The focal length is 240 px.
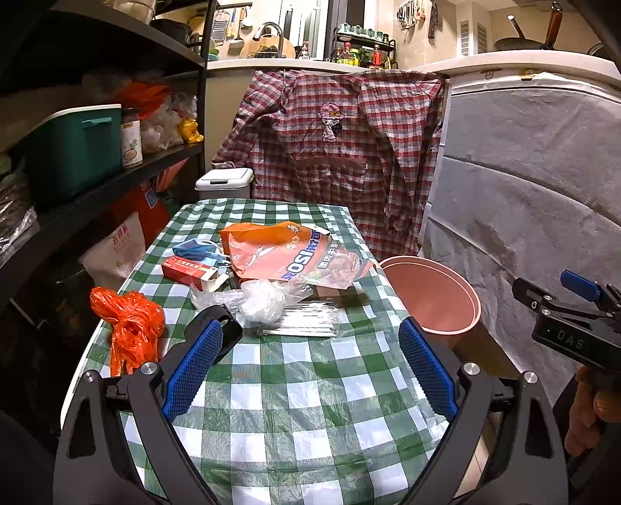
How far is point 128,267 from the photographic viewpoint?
460mm

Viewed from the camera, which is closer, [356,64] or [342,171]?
[342,171]

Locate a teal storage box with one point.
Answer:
(73,149)

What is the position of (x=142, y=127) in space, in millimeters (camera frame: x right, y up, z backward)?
(-508, 378, -513)

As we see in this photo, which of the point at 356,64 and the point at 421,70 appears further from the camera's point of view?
the point at 356,64

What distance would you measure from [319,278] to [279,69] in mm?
913

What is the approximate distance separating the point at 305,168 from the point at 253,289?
73.8 centimetres

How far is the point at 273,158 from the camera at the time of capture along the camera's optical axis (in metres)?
0.942

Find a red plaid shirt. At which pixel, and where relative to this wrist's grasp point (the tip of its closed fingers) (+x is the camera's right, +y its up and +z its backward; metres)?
[333, 155], offset (0.085, 0.403, -0.716)

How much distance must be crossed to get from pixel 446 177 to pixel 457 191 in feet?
0.213

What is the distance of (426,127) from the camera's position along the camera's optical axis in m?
0.614

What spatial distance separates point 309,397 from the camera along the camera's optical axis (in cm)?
21.6

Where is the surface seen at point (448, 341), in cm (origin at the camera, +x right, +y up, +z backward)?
(24.3, -15.6, -35.0)

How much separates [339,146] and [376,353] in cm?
76.6

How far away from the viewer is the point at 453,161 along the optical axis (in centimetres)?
53.9

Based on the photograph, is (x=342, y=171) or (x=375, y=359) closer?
(x=375, y=359)

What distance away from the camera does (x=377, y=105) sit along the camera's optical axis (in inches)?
26.04

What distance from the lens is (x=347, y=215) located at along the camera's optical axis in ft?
2.178

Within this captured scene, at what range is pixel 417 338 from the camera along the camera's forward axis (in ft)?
0.291

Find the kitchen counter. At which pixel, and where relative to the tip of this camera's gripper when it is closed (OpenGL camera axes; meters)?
(271,62), offset (-0.161, 0.810, -0.606)
